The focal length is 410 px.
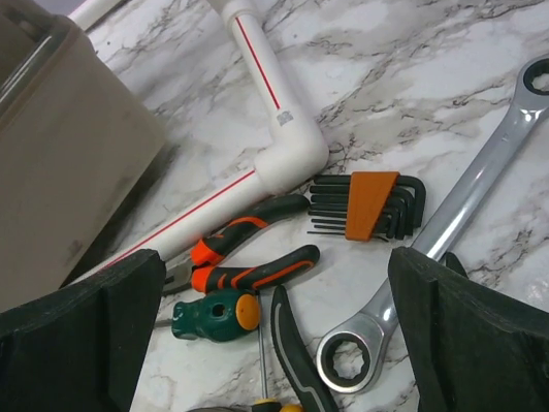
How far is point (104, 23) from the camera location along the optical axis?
52.8 cm

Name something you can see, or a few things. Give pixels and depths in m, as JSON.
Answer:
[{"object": "green stubby screwdriver", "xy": [212, 312], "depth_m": 0.250}, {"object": "ratchet wrench", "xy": [454, 219], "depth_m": 0.227}]

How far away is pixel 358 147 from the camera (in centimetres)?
28.0

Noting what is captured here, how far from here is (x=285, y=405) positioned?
0.239 metres

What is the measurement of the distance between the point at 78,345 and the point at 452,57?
0.277 m

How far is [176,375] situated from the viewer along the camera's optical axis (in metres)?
0.283

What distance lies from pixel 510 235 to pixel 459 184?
1.59 inches

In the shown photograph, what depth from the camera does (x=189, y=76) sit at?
40.1 centimetres

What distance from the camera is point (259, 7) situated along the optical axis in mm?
390

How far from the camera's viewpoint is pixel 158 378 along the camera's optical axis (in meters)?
0.289

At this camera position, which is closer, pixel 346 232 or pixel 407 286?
pixel 407 286

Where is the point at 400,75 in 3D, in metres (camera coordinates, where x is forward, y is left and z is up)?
(0.285, -0.091, 0.093)

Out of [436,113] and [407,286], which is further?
[436,113]

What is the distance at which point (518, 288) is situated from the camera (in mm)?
203

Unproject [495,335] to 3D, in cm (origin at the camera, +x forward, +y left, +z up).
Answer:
(7.2, -4.0, -2.4)

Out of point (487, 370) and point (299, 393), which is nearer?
point (487, 370)

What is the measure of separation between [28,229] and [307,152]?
201 mm

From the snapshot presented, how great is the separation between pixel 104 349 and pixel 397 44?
28.1 cm
